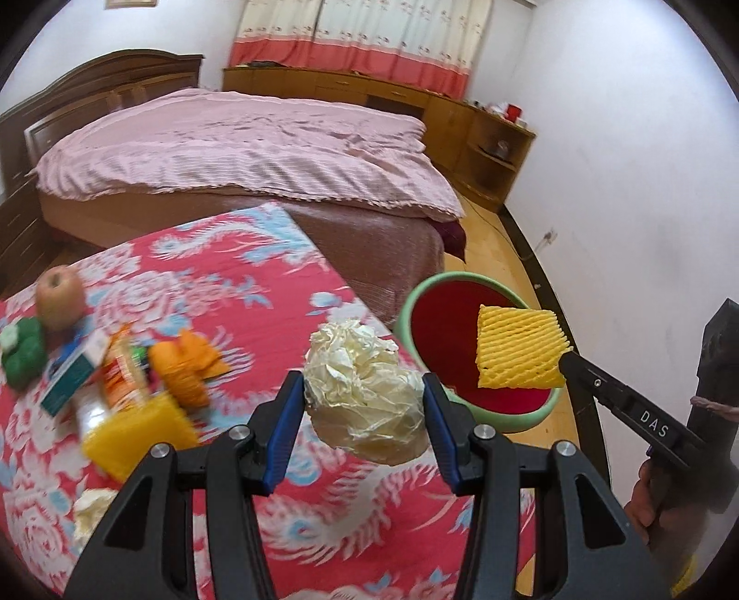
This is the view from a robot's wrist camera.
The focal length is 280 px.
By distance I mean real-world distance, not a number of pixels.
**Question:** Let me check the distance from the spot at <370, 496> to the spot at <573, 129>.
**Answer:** The distance is about 205.5 cm.

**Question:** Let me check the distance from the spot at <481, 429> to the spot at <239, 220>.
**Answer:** The distance is about 40.4 cm.

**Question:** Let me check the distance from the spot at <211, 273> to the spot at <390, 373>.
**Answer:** The distance is about 26.9 cm.

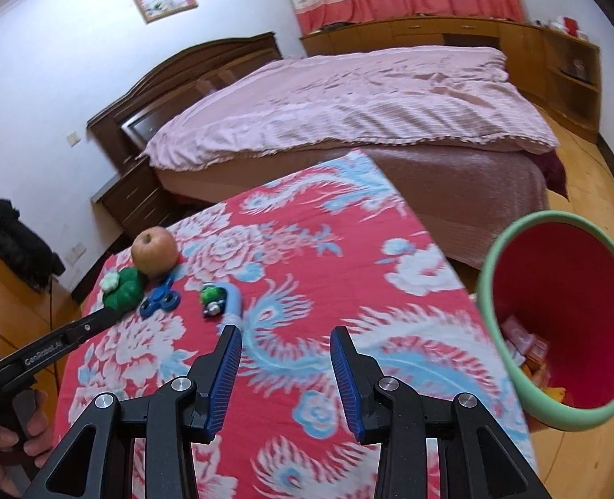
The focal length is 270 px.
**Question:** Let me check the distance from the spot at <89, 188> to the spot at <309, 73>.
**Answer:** The distance is about 172.2 cm.

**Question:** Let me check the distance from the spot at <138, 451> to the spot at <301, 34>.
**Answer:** The distance is about 375.0 cm.

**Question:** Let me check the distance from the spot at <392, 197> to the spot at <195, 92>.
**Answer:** The distance is about 213.0 cm.

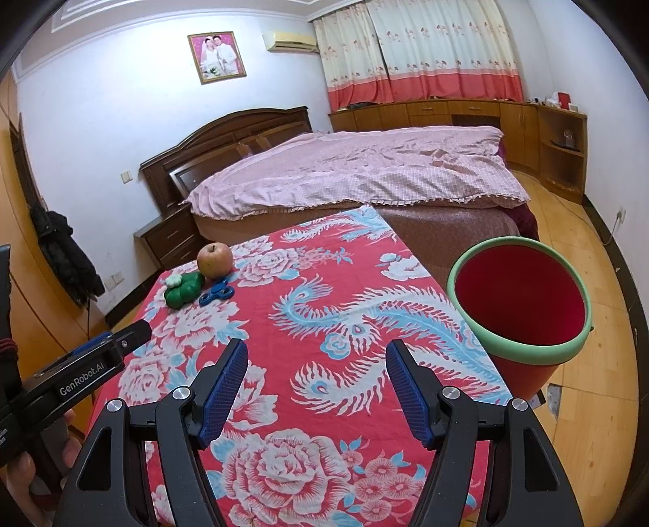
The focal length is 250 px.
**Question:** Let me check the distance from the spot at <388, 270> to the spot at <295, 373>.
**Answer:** The distance is about 19.2 cm.

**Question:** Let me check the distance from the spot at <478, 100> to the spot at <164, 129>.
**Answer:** The distance is about 312.4 cm.

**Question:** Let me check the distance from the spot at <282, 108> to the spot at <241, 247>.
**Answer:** The distance is about 269.7 cm.

